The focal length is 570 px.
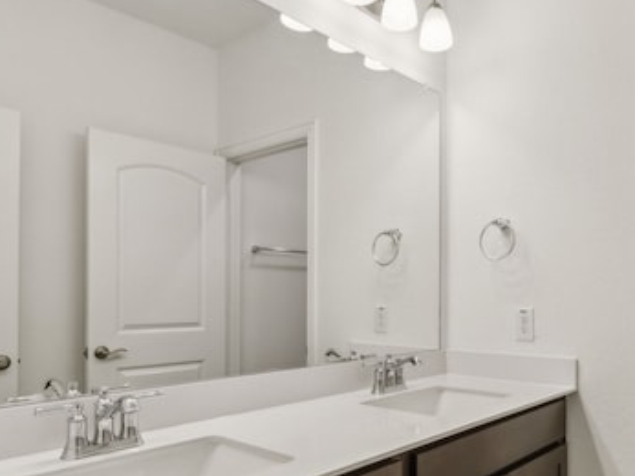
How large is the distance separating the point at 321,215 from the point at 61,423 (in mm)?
954

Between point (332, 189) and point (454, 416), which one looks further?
point (332, 189)

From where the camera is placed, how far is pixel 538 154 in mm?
1971

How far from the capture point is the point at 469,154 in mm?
2203

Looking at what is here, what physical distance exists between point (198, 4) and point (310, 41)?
39 cm

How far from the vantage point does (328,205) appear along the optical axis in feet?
6.40

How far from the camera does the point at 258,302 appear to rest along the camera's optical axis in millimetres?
1723

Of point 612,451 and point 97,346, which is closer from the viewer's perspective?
point 97,346

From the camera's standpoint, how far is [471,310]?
2.15 meters

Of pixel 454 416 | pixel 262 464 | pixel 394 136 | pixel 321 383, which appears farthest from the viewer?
pixel 394 136

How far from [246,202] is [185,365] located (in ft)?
1.59

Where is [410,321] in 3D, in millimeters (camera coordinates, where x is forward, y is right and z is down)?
(2121, 357, 317)

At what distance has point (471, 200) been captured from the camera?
218 cm

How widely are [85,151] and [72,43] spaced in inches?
9.2

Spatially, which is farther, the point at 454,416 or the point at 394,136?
the point at 394,136

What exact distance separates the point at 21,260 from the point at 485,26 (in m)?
1.76

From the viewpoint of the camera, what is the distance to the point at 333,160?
6.52 feet

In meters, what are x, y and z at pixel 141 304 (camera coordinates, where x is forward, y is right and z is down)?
(1.49, -0.42, 0.17)

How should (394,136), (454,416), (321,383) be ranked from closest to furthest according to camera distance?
(454,416), (321,383), (394,136)

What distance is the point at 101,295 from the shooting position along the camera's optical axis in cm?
143

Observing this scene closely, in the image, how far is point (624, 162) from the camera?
5.70 ft

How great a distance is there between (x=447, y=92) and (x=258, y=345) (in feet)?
4.24

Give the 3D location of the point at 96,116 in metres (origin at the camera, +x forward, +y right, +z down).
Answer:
(1.44, -0.49, -0.27)
